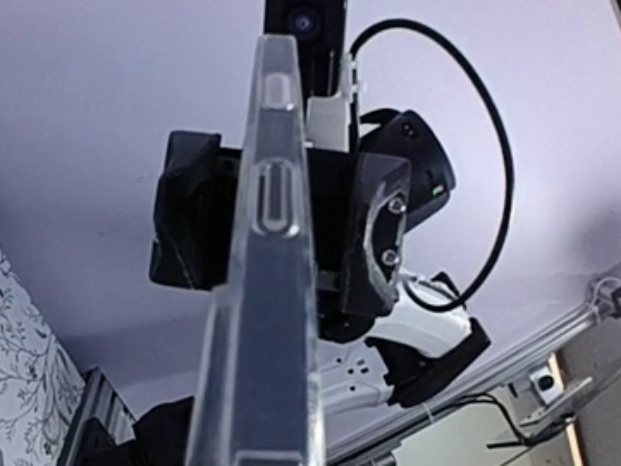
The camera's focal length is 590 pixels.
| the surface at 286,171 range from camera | 9.3 cm |
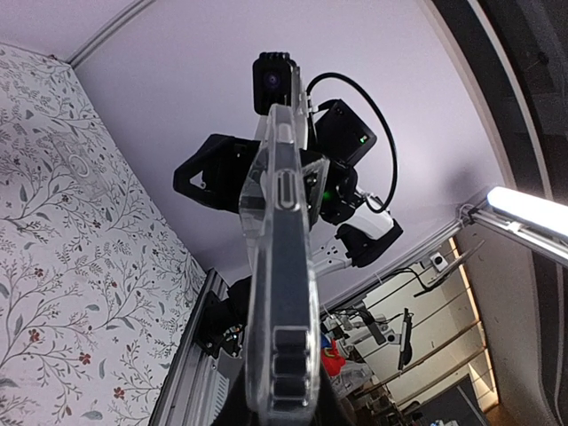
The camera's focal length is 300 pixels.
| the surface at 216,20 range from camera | 67.3 cm |
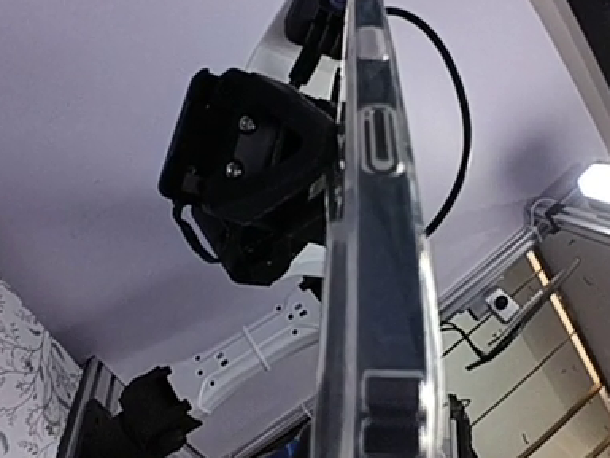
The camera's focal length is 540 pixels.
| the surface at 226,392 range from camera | 58.5 cm |
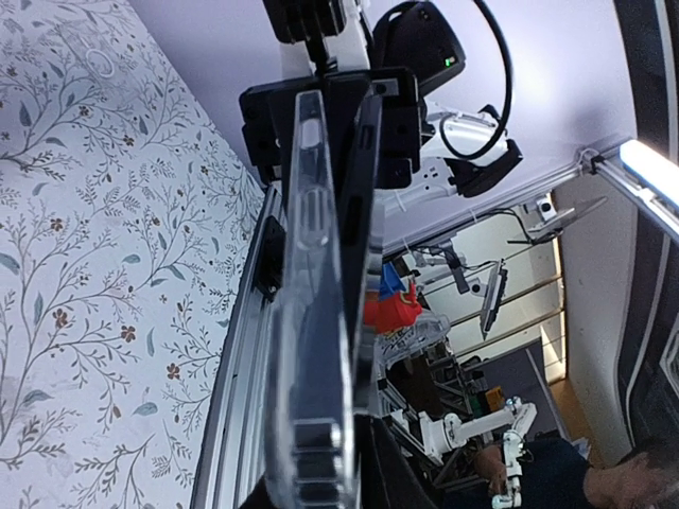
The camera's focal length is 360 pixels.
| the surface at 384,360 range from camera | 94.0 cm |
